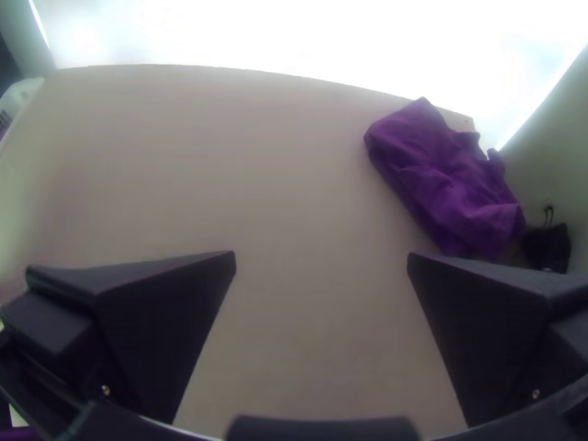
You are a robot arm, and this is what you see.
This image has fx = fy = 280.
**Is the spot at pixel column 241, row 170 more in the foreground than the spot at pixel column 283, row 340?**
nope

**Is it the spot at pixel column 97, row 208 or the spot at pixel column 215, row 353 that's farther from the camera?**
spot at pixel column 97, row 208

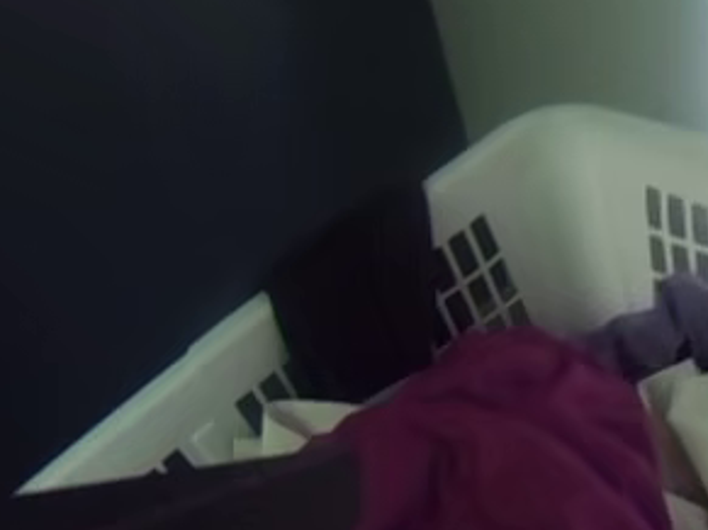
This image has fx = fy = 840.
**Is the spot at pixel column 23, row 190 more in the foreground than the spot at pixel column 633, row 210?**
nope

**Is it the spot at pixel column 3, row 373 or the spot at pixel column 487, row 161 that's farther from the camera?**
spot at pixel column 3, row 373

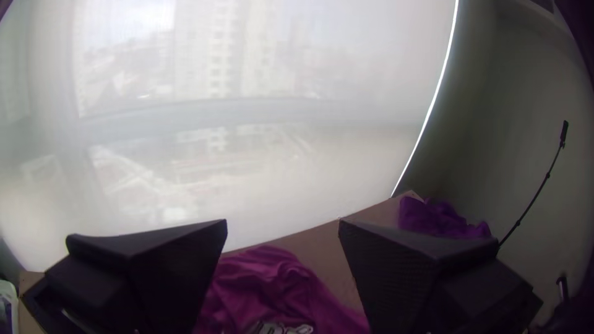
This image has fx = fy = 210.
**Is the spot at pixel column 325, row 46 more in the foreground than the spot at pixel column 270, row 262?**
nope

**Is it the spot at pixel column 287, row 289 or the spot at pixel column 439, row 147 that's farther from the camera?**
spot at pixel column 439, row 147

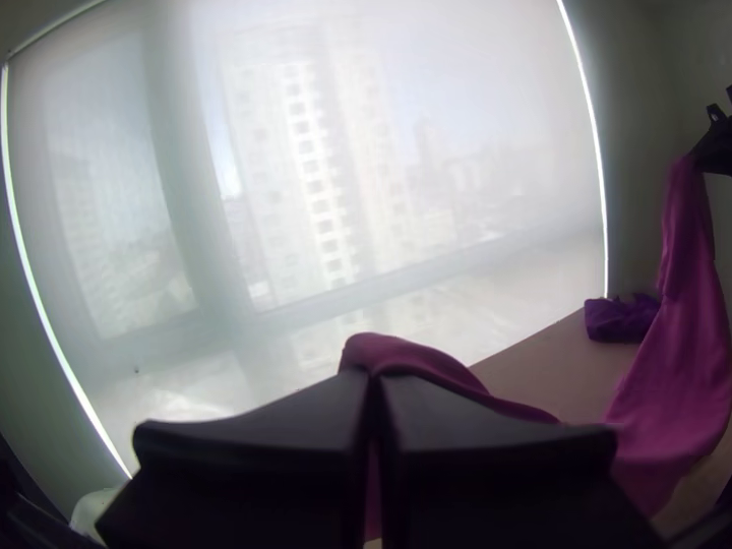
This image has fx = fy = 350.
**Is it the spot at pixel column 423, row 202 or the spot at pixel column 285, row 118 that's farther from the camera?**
spot at pixel column 423, row 202

